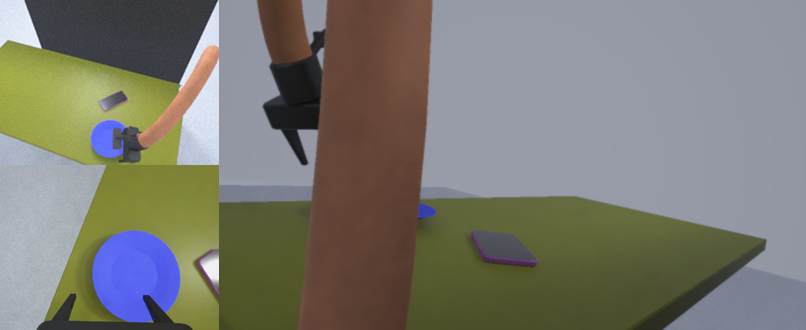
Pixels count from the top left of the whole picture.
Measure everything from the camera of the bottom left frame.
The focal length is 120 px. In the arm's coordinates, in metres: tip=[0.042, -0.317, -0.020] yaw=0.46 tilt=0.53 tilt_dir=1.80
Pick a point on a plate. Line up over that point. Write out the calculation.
Plate: pixel (135, 275)
Spot straight below the gripper: (103, 293)
Offset right in the picture ≈ 0.068 m
Offset up in the picture ≈ 0.036 m
Picture right, in the arm's axes = (cos(yaw), sin(yaw)) = (cos(0.46), sin(0.46)) = (0.896, 0.444)
Picture up, in the arm's axes = (-sin(yaw), cos(yaw)) = (-0.444, 0.896)
Move = offset right × picture right + offset up × picture up = 0.068 × (0.896, 0.444) + 0.036 × (-0.444, 0.896) = (0.045, 0.062) m
New position = tip + move = (0.042, -0.317) + (0.045, 0.062) = (0.087, -0.255) m
Distance to move = √(0.045² + 0.062²) = 0.077 m
Lined up already (within 0.02 m)? 0.077 ≥ 0.02, so no
